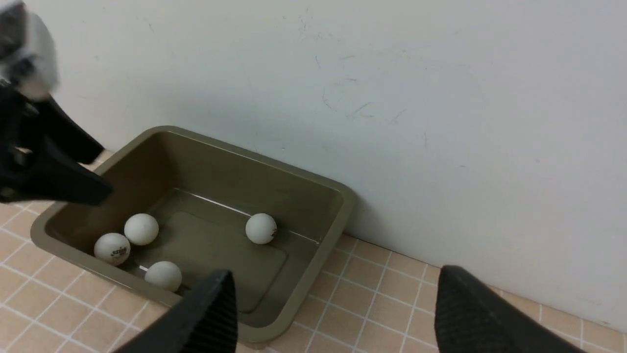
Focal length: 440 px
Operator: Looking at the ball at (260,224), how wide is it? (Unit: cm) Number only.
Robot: 3.8
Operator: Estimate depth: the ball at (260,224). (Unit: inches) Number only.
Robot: 22.3
